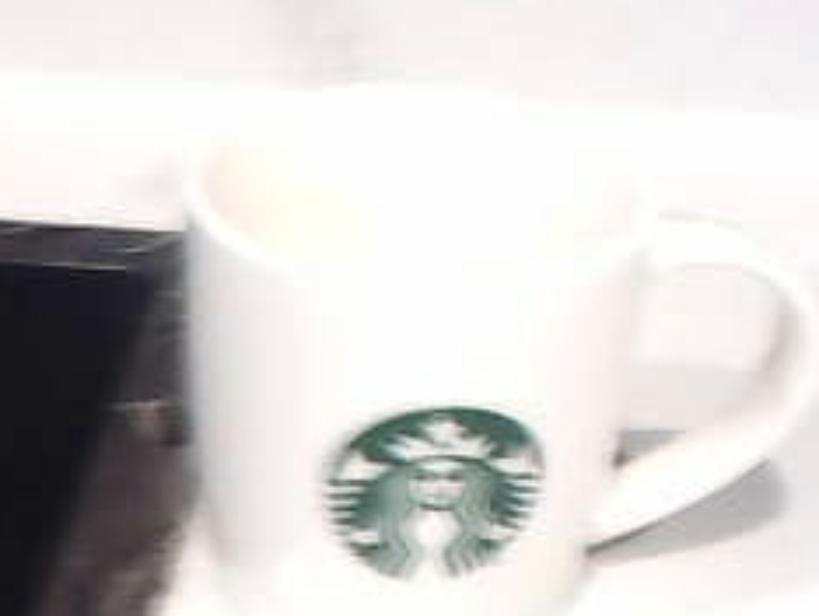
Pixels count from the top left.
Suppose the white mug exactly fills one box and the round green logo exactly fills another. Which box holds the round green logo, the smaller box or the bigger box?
the smaller box
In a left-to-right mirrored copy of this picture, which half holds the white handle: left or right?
left
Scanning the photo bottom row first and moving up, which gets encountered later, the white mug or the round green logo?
the white mug
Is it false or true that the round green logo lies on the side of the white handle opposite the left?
false
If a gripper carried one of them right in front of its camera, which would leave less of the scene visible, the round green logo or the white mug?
the white mug
